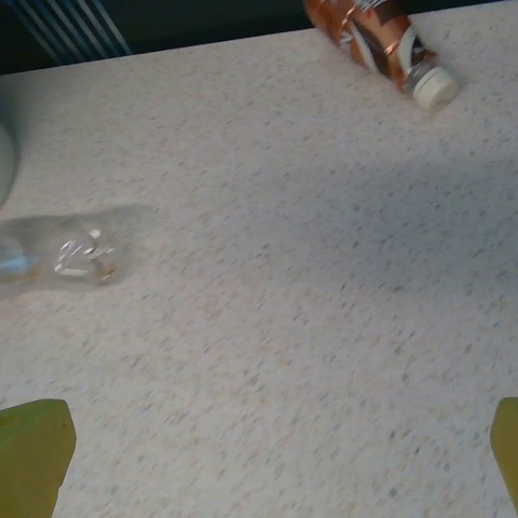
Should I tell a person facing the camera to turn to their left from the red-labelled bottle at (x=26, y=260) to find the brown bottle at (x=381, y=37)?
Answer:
Yes.
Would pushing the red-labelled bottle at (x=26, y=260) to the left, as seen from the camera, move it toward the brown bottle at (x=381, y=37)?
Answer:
No.
